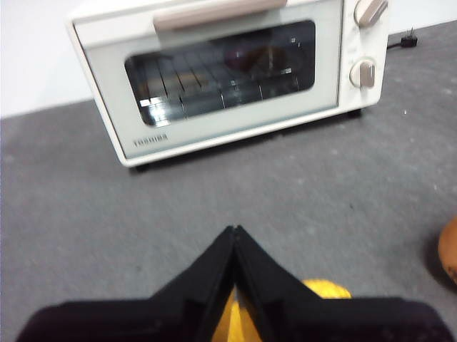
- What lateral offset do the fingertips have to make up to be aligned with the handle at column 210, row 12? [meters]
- Left: 0.024 meters.
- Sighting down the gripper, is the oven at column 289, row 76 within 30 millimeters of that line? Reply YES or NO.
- NO.
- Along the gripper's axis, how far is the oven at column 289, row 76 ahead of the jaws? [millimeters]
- 321 millimeters.
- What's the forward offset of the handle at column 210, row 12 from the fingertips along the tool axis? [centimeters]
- 24.1 centimeters.
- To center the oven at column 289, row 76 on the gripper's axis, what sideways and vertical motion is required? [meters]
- Right: 0.069 meters; up: 0.040 meters.
